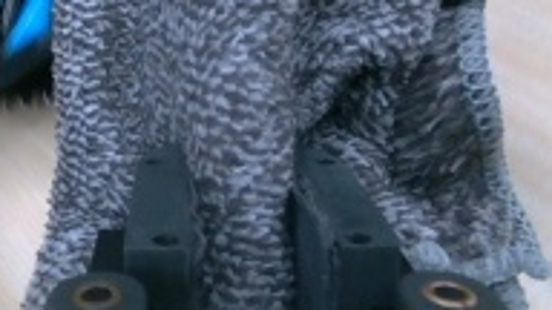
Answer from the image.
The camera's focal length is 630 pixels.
I'd like the distance from the camera to point (472, 228). Answer: I'd estimate 0.099 meters.
Which is nearest the camera out of point (1, 64) and point (263, 156)? Answer: The nearer one is point (263, 156).
Looking at this photo, what's the depth of point (41, 41)? Answer: It's about 0.172 meters away.
Report the depth value at point (10, 236). Answer: It's 0.179 meters away.
How far do you reckon point (352, 87) is from point (472, 228)? Answer: It's about 0.028 meters.
Would you say point (395, 170) sits under 0.04 meters away from the camera? Yes or no? Answer: no
